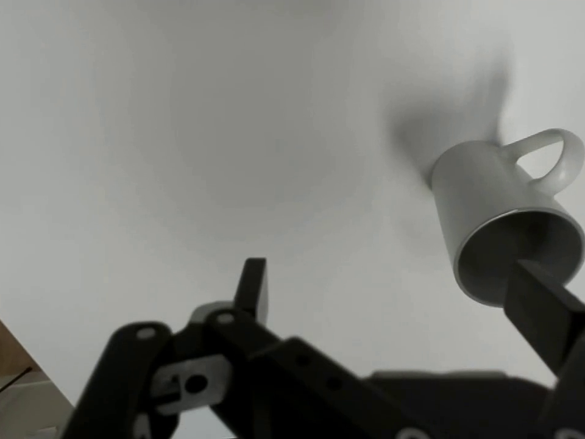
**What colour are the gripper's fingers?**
The gripper's fingers are black.

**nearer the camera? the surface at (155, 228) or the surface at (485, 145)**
surface at (485, 145)

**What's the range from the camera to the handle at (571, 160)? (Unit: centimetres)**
27.4

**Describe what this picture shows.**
A pale mug stands on a plain, light-coloured surface, casting a soft shadow. Dark gripper parts reach in along the bottom, with one finger overlapping the mug's rim. A small area beyond the edge of the surface shows in the lower left corner.

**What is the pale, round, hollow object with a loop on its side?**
A mug

